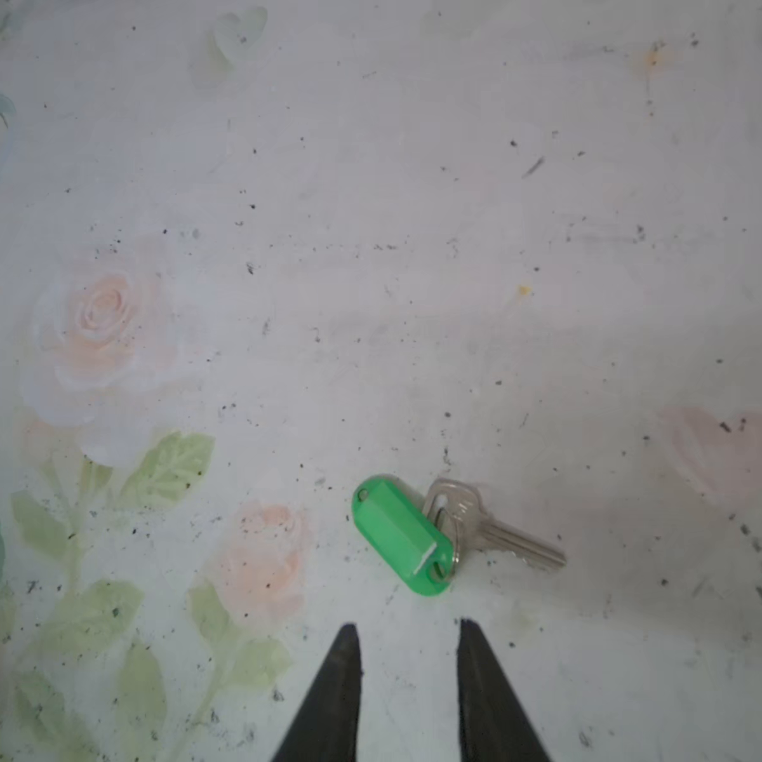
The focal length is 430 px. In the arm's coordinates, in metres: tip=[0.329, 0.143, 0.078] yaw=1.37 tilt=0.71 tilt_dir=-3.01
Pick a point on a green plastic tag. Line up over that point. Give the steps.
Green plastic tag: pixel (404, 538)
Where the gripper would land: (448, 588)
Offset right in the picture ≈ -0.016 m
Offset up in the picture ≈ 0.015 m
Picture right, in the arm's axes = (cos(yaw), sin(yaw)) = (cos(1.37), sin(1.37)) = (0.199, 0.980)
Picture up, in the arm's axes = (-sin(yaw), cos(yaw)) = (-0.980, 0.199)
Move = offset right × picture right + offset up × picture up = -0.016 × (0.199, 0.980) + 0.015 × (-0.980, 0.199) = (-0.018, -0.013) m
New position = tip + move = (0.329, 0.143) + (-0.018, -0.013) = (0.311, 0.130) m
Length of the move = √((-0.018)² + (-0.013)²) = 0.022 m
Lined up already (within 0.02 m)? 0.022 ≥ 0.02, so no
